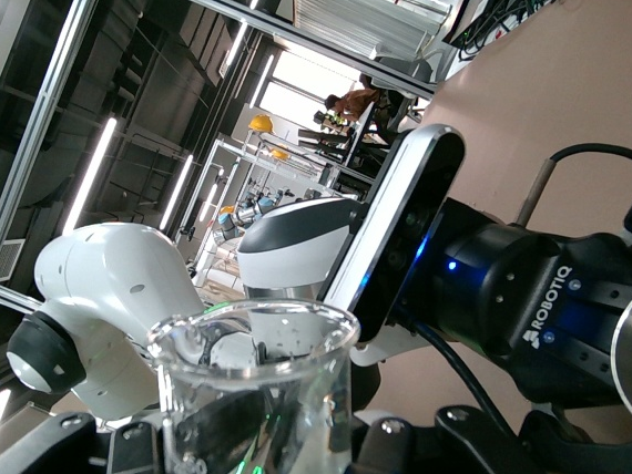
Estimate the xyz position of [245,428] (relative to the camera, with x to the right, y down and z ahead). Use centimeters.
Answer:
(-1.5, 4.1, 9.1)

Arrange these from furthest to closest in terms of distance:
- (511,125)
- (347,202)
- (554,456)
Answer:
(511,125)
(347,202)
(554,456)

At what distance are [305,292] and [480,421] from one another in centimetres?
19.9

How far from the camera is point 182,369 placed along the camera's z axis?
3.62 inches

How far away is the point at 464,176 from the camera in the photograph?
0.843m

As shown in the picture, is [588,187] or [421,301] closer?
[421,301]

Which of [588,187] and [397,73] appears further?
[397,73]

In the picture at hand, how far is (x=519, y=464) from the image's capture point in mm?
88

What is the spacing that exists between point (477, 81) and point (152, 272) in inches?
35.31

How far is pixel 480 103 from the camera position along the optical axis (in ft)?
3.039

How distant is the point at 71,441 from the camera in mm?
95

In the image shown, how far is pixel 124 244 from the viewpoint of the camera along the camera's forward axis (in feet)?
1.400

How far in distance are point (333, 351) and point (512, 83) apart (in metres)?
0.841

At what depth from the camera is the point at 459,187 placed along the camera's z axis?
2.747 ft

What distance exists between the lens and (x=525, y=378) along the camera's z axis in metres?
0.188

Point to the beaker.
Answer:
[251, 404]

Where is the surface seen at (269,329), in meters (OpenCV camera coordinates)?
(-0.014, 0.028, 0.133)
